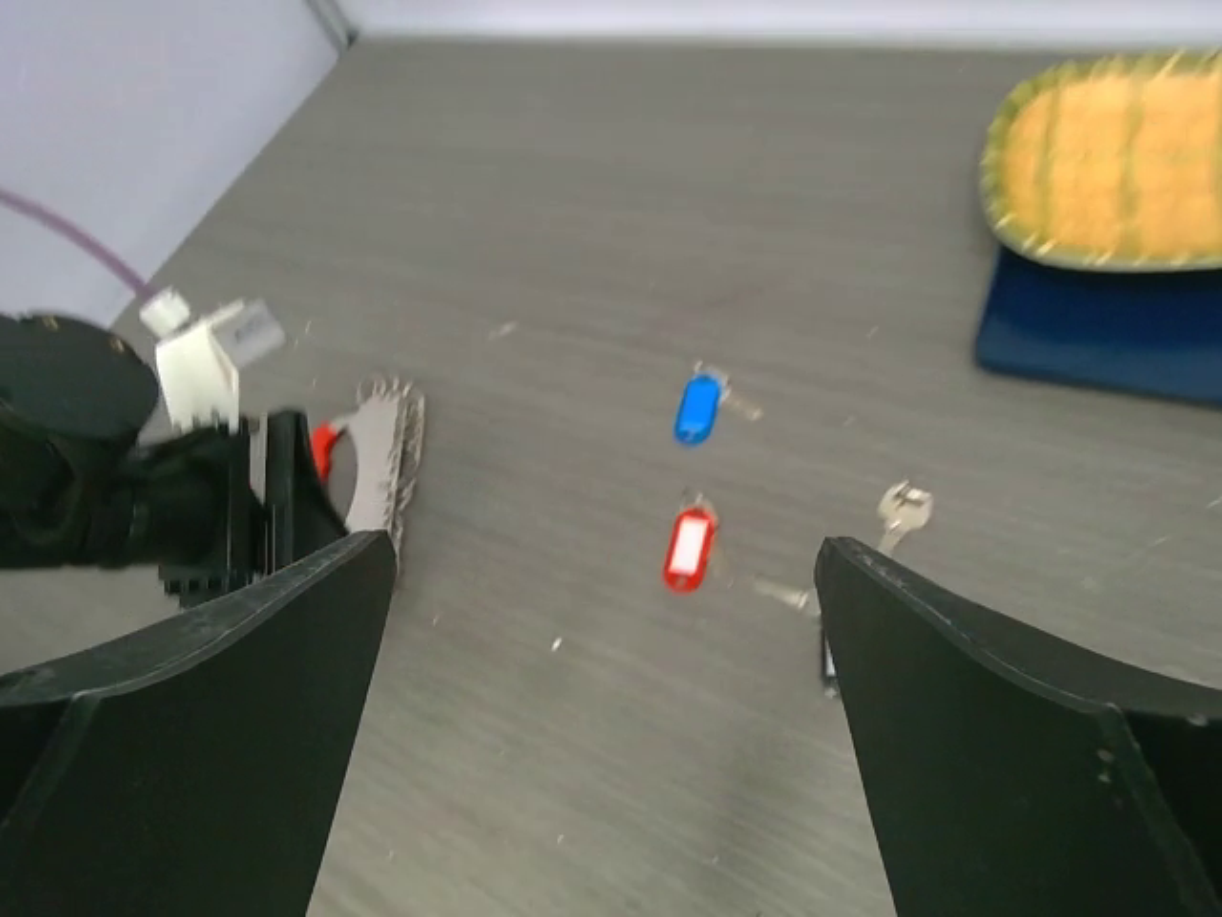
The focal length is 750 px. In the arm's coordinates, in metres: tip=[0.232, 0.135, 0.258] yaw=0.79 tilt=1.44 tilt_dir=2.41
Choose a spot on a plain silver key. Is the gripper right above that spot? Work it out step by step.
Plain silver key: at (905, 507)
Spot straight below the gripper: (771, 760)
Gap right in the image ≈ 0.082 m
Gap up in the image ≈ 0.119 m
Image right, in the arm's axes = (cos(yaw), sin(yaw)) = (cos(0.79), sin(0.79)) = (0.704, 0.710)
Image up, in the arm's axes = (-sin(yaw), cos(yaw)) = (-0.710, 0.704)
Move = gap right · image right + gap up · image up = 0.082 · (0.704, 0.710) + 0.119 · (-0.710, 0.704) = (-0.027, 0.142) m
Target = tip + move = (0.232, 0.135) + (-0.027, 0.142) = (0.205, 0.277) m
Distance to move = √((-0.027)² + 0.142²) = 0.145 m
Lined up (within 0.02 m)? 0.145 ≥ 0.02, so no
